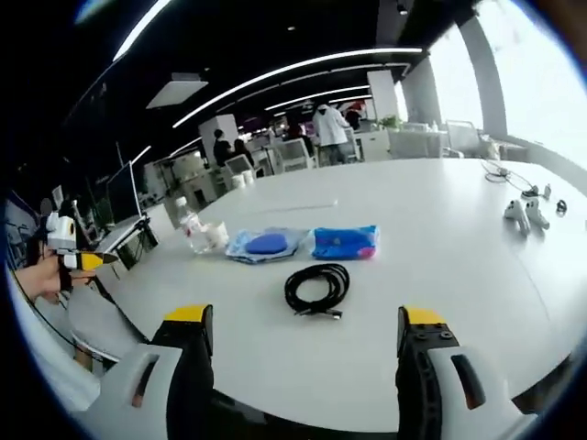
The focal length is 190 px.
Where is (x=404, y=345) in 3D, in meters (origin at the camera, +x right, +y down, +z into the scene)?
(0.051, 0.062, 0.074)

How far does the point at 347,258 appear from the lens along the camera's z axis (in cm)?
37.2

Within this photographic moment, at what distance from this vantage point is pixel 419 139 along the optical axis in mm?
1257

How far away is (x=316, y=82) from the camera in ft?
14.681

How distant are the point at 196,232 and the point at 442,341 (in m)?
0.579

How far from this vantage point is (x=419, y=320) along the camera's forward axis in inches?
3.24

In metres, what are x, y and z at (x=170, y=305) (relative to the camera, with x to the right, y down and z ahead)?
(-0.307, 0.190, 0.341)

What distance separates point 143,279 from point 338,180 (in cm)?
88.9

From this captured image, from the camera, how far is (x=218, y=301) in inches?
13.30

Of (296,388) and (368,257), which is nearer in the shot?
(296,388)

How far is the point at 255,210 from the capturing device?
752mm

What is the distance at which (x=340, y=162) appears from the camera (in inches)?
114.52

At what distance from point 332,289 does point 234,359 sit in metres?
0.195

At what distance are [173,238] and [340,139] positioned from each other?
2.588m

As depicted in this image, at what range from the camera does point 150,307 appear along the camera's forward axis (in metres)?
0.338

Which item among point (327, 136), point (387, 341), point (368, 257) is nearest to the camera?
point (387, 341)

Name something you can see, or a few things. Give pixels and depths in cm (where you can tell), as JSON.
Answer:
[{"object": "bottle", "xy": [191, 225], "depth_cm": 48.6}, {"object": "packet", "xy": [266, 245], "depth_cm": 46.8}, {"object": "cable", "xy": [317, 289]}, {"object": "tabletop", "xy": [440, 238], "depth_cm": 34.2}]

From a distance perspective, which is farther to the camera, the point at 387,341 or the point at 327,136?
the point at 327,136
